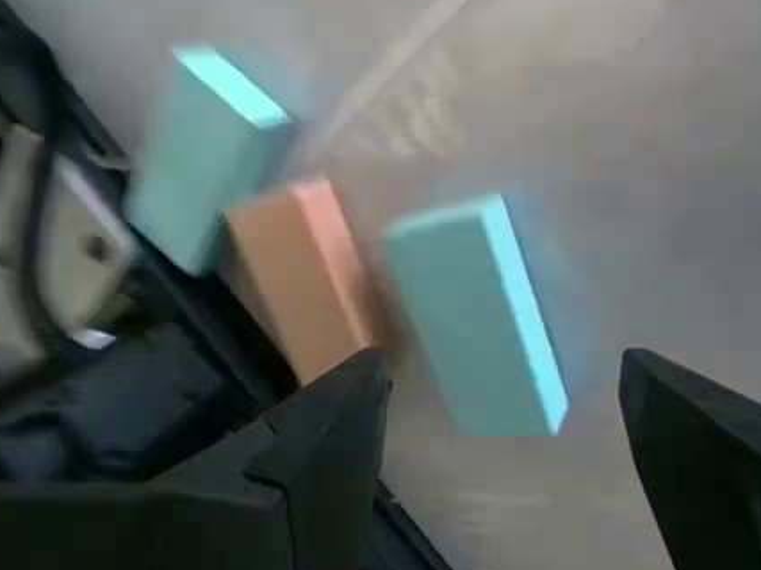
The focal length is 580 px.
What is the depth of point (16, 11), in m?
0.184
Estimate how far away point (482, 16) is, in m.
0.127
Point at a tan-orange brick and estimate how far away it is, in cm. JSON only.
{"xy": [307, 273], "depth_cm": 15.6}
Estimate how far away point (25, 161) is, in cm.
18.0
